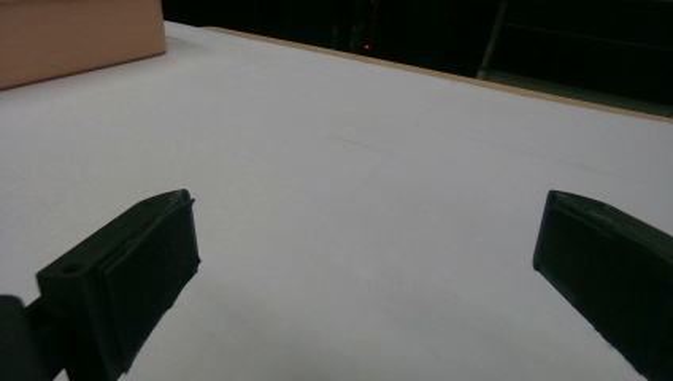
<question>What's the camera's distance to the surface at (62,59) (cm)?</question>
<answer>34.3 cm</answer>
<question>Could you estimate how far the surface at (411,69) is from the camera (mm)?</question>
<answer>481 mm</answer>
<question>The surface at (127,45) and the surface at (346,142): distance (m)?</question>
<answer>0.301 m</answer>
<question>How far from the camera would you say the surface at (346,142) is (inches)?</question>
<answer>10.7 in</answer>
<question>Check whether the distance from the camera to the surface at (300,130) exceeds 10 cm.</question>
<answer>Yep</answer>
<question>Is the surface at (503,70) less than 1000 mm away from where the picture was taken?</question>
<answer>Nope</answer>
